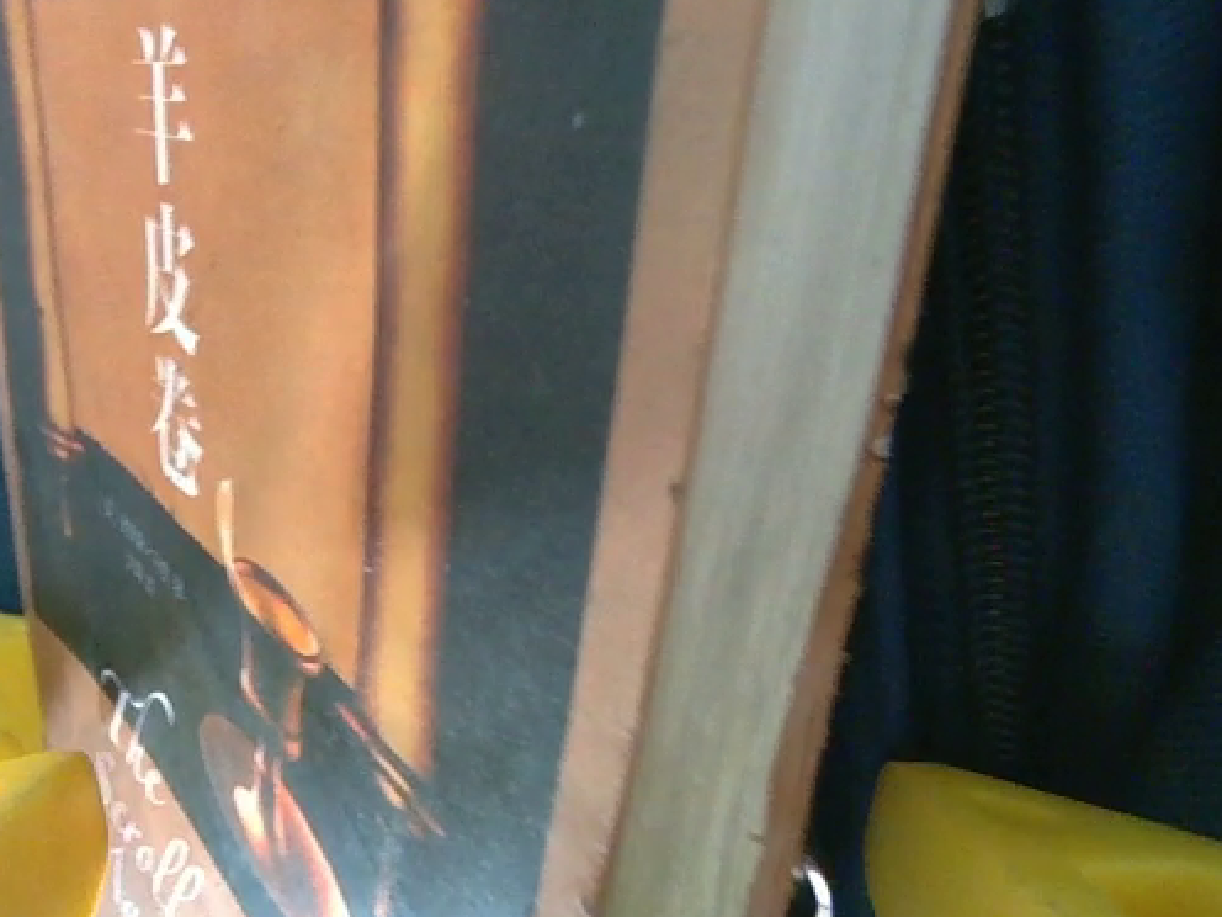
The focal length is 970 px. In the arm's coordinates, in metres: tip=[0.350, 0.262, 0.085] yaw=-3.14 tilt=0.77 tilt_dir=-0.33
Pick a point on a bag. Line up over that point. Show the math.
Bag: pixel (1063, 622)
Spot straight below the gripper: (486, 809)
Error right in the image ≈ 0.041 m
Error up in the image ≈ 0.022 m
Image right, in the arm's axes = (cos(yaw), sin(yaw)) = (cos(-3.14), sin(-3.14)) = (-1.000, -0.002)
Image up, in the arm's axes = (-sin(yaw), cos(yaw)) = (0.002, -1.000)
Move = error right × image right + error up × image up = 0.041 × (-1.000, -0.002) + 0.022 × (0.002, -1.000) = (-0.041, -0.022) m
Target = tip + move = (0.350, 0.262) + (-0.041, -0.022) = (0.309, 0.240) m
Length of the move = √((-0.041)² + (-0.022)²) = 0.047 m
Lined up to begin with (within 0.02 m)? 0.047 ≥ 0.02, so no
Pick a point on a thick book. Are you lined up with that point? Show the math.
Thick book: pixel (449, 205)
Spot straight below the gripper: (486, 809)
Error right in the image ≈ 0.011 m (as if seen from straight overhead; perspective puts the point's pixel left of the landing spot)
Error up in the image ≈ 0.056 m
Image right, in the arm's axes = (cos(yaw), sin(yaw)) = (cos(-3.14), sin(-3.14)) = (-1.000, -0.002)
Image up, in the arm's axes = (-sin(yaw), cos(yaw)) = (0.002, -1.000)
Move = error right × image right + error up × image up = 0.011 × (-1.000, -0.002) + 0.056 × (0.002, -1.000) = (-0.011, -0.056) m
Target = tip + move = (0.350, 0.262) + (-0.011, -0.056) = (0.339, 0.206) m
Length of the move = √((-0.011)² + (-0.056)²) = 0.057 m
Lined up (within 0.02 m)? 0.057 ≥ 0.02, so no
